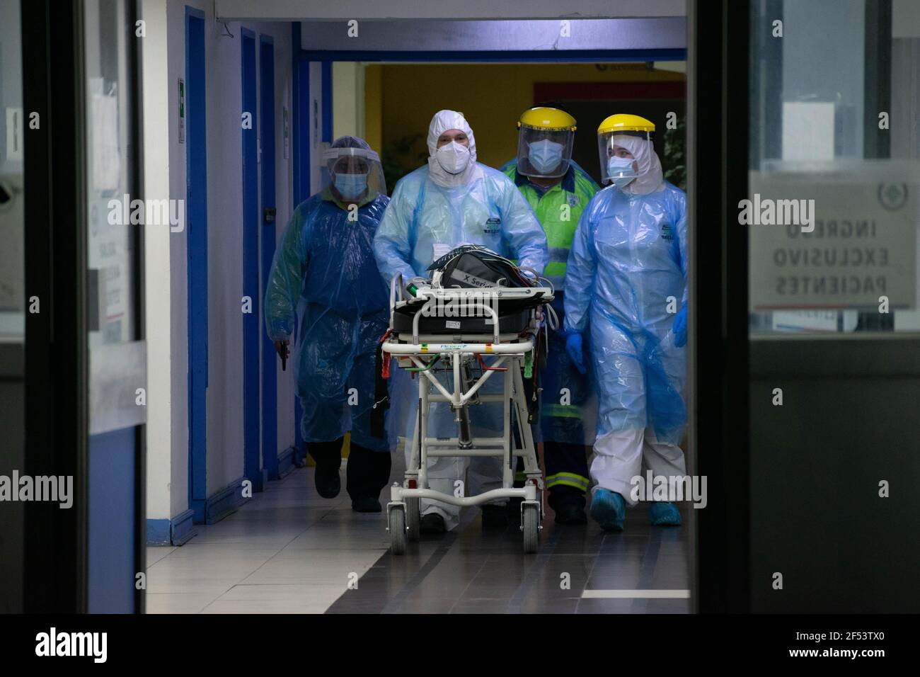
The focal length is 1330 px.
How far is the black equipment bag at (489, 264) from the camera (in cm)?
482.4
